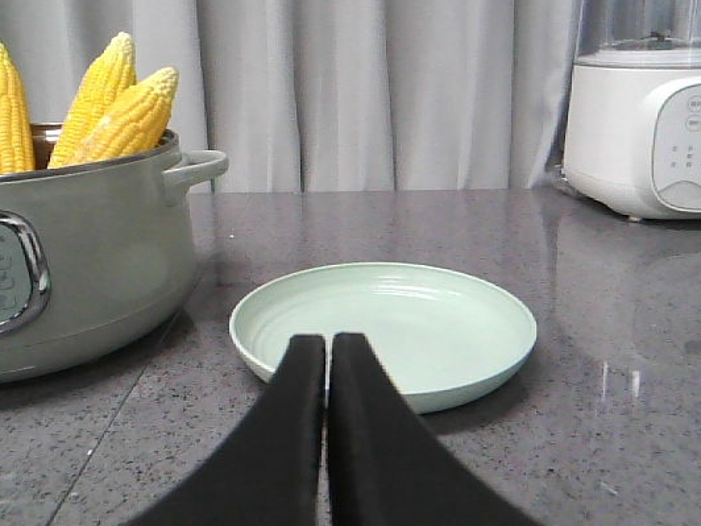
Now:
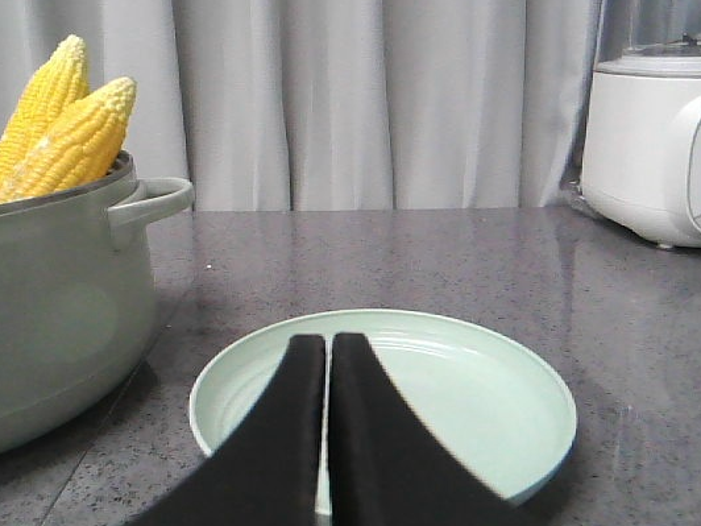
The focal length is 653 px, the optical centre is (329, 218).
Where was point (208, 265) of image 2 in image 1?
[231, 235]
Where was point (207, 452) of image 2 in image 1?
[247, 357]
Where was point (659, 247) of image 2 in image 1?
[630, 219]
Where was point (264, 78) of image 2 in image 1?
[278, 71]
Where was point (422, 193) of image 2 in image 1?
[420, 175]
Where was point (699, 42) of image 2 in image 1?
[666, 38]
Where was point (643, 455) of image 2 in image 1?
[592, 367]
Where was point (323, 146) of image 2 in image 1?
[331, 133]
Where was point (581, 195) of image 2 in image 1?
[564, 177]
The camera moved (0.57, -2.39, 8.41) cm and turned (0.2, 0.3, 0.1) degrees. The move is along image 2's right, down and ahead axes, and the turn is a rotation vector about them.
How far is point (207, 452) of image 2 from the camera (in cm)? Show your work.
In image 1: (247, 357)
Lens distortion: small
With the camera's turn undone = (247, 357) rotated by (-0.2, -0.3, -0.1) degrees = (244, 360)
Shift in y = 360 − 452 = -92 px
Pixels from centre = 360 − 218 = 142 px
Depth = (focal length × move down − pixels from centre × move ahead) ÷ shift = (653 × (-2.39) − 142 × 8.41) ÷ (-92) = (-1560.67 − 1194.22) ÷ (-92) = -2754.89 ÷ (-92) = 29.9 cm
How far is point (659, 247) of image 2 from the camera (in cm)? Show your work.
In image 1: (630, 219)
Lens distortion: small
With the camera's turn undone = (630, 219) rotated by (-0.2, -0.3, -0.1) degrees = (626, 221)
Shift in x = 626 − 659 = -33 px
Pixels from centre = 626 − 329 = 297 px
Depth = (focal length × move right − pixels from centre × move ahead) ÷ shift = (653 × 0.57 − 297 × 8.41) ÷ (-33) = (372.21 − 2497.77) ÷ (-33) = -2125.56 ÷ (-33) = 64.4 cm
